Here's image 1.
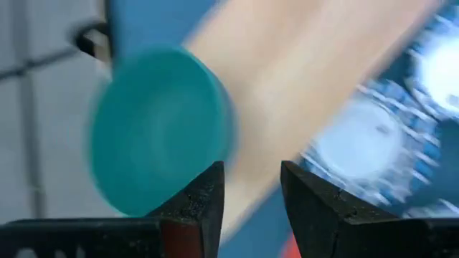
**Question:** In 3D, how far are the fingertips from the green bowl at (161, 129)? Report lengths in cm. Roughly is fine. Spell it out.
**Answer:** nineteen centimetres

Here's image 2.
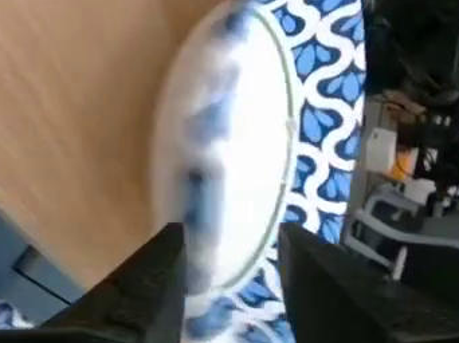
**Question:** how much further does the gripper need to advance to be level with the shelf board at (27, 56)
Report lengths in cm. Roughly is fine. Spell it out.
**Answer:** three centimetres

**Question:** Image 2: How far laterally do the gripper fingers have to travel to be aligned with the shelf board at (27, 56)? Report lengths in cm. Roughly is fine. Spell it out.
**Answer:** six centimetres to the left

